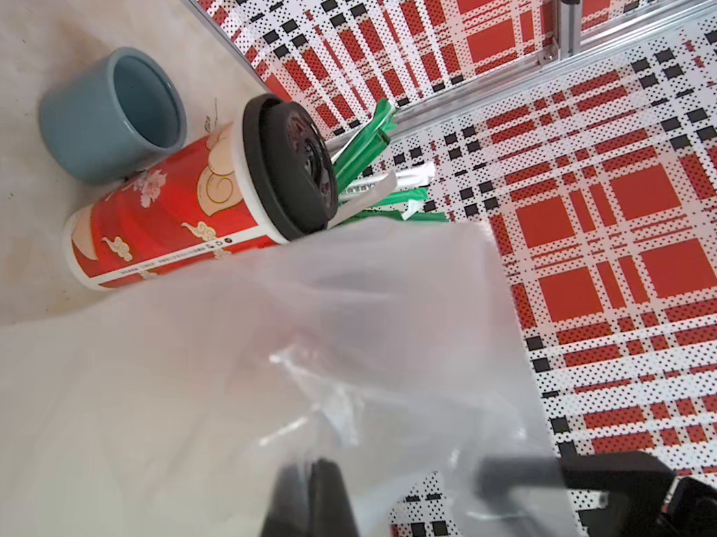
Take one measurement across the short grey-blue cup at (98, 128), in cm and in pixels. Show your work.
True size ≈ 9.9 cm
Edge pixels: (53, 156), (172, 84)
Size in the image = √((172 − 53)² + (156 − 84)²) = 139 px
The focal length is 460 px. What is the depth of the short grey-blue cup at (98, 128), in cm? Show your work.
Distance from the camera = focal length × true size / size in the image = 460 × 9.9 / 139 = 32.8 cm
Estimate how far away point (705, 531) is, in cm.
17.4
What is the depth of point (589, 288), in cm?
68.6
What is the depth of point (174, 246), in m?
0.279
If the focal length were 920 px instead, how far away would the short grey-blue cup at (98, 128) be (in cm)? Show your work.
Distance from the camera = focal length × true size / size in the image = 920 × 9.9 / 139 = 65.5 cm
